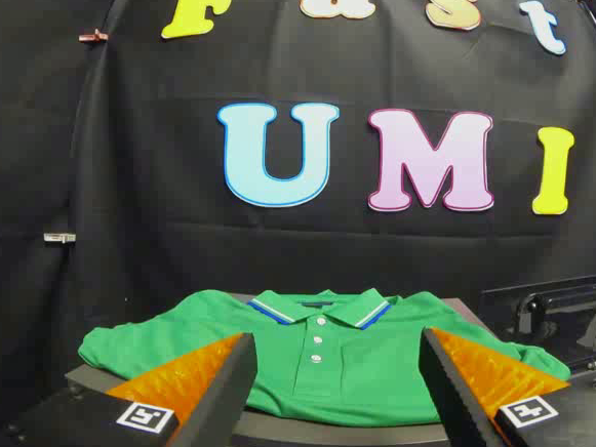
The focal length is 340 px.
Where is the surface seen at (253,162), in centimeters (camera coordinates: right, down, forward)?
(-12.6, -19.4, 92.5)

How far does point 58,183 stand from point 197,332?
0.884 m

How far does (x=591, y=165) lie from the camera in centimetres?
79.9

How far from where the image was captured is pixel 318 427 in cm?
20.1

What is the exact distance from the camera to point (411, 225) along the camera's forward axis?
915mm

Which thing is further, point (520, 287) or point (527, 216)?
point (527, 216)

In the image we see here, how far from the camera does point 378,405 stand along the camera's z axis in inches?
8.18

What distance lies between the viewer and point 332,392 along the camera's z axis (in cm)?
23.2

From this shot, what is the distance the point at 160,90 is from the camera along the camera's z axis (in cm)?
91.8

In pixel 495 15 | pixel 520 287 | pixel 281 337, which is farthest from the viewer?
pixel 495 15

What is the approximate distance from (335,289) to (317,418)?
765 millimetres

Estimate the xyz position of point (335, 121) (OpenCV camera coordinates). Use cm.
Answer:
(10.2, -32.7, 89.7)

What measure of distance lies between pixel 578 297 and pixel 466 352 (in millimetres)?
534

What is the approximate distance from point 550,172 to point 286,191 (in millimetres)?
831

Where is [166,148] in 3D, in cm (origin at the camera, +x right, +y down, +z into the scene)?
(-40.1, -24.9, 93.7)

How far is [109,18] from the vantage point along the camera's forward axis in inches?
34.13

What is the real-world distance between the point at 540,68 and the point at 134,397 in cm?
128.6

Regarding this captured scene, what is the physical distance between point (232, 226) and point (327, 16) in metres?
0.790

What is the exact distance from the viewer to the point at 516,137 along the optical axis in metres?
0.834

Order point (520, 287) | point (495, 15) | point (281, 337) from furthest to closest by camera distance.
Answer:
point (495, 15) → point (520, 287) → point (281, 337)

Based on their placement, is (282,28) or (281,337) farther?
(282,28)

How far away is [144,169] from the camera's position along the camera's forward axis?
95.1 cm

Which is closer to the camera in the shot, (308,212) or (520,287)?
(520,287)
